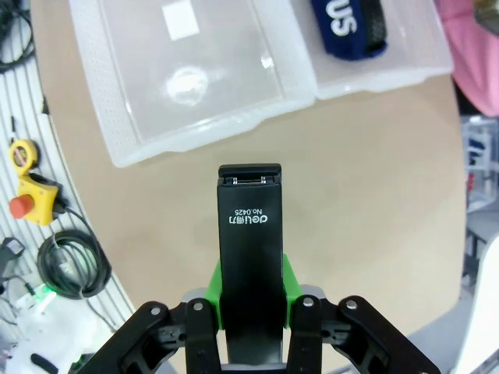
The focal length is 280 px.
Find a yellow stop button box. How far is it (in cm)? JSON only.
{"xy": [31, 191], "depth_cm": 39.7}
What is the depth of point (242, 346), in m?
0.114
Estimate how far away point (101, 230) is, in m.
0.353
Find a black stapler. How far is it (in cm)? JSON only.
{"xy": [249, 234], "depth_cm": 11.1}
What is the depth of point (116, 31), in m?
0.290
